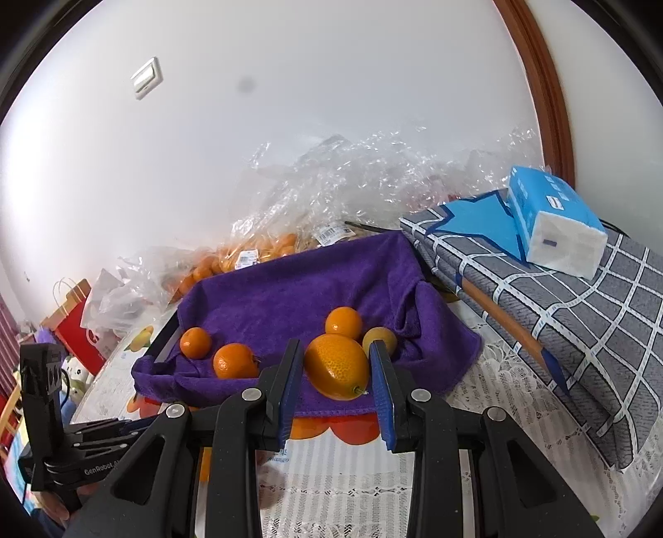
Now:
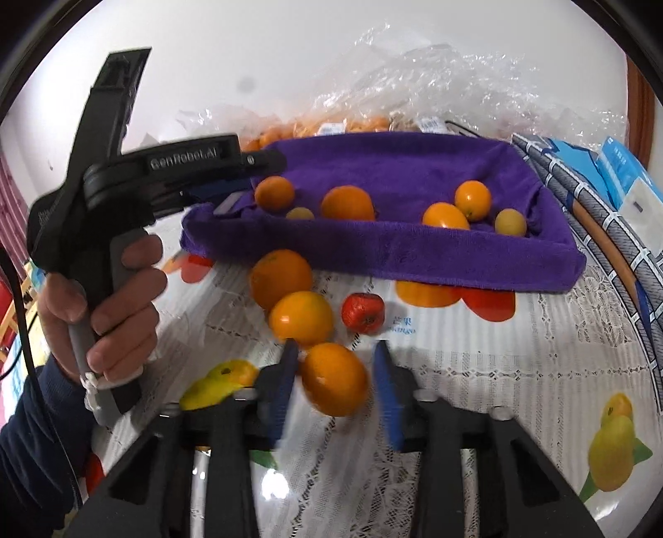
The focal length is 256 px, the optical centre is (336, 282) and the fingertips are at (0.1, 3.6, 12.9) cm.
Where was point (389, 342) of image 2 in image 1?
[268, 470]
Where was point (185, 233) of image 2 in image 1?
[136, 382]
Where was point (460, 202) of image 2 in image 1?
[331, 332]
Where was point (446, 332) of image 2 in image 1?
[313, 459]
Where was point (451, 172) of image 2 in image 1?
[344, 284]
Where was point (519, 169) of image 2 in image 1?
[404, 263]
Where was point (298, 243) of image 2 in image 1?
[202, 397]
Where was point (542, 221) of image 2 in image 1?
[419, 323]
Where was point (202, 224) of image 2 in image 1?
[145, 377]
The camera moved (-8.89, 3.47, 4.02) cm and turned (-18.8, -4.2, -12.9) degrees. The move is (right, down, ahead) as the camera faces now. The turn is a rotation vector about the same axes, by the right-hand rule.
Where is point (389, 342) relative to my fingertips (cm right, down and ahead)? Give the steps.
Match in image 1: (268, 470)
Lens distortion: too large to triangulate
Depth by eye ≈ 14.0 cm
Right of the camera ≈ 3.0 cm
Down from the camera ≈ 3.4 cm
From the fingertips = (right, down, depth) - fingertips = (3.0, 3.4, 14.0) - (0.1, 3.6, 12.9) = (2.9, -0.2, 1.1) cm
Would closing now pinch that exact spot? maybe
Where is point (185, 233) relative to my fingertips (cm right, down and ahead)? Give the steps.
Match in image 1: (136, 382)
Lens distortion: too large to triangulate
Depth by eye ≈ 21.6 cm
Right of the camera ≈ -14.8 cm
Down from the camera ≈ -4.8 cm
From the fingertips = (right, down, depth) - fingertips = (-14.8, -4.8, 21.6) - (0.1, 3.6, 12.9) = (-14.9, -8.4, 8.7) cm
Would closing now pinch that exact spot? no
